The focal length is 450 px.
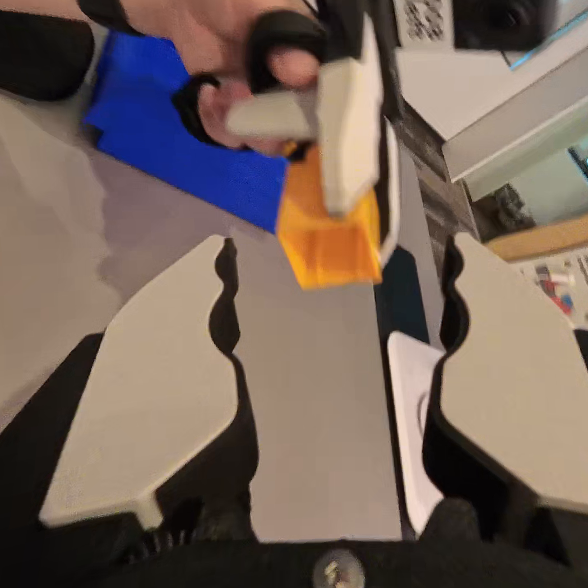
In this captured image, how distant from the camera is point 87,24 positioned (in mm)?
411

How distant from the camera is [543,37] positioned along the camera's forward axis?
19.9 cm

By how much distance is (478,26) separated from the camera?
0.21 m

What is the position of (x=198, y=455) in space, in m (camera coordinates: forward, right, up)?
(0.071, -0.013, -0.024)

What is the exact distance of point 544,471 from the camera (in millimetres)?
63

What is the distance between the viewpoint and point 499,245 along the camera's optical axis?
0.49 meters

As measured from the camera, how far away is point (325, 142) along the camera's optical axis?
0.482 ft

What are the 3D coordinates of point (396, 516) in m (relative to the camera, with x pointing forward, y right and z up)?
(0.452, 0.107, -0.217)

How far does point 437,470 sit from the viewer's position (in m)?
0.07

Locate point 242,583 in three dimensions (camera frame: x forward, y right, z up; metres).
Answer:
(0.053, -0.005, -0.031)

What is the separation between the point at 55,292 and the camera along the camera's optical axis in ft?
1.05

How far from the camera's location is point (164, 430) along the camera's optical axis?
7.6cm
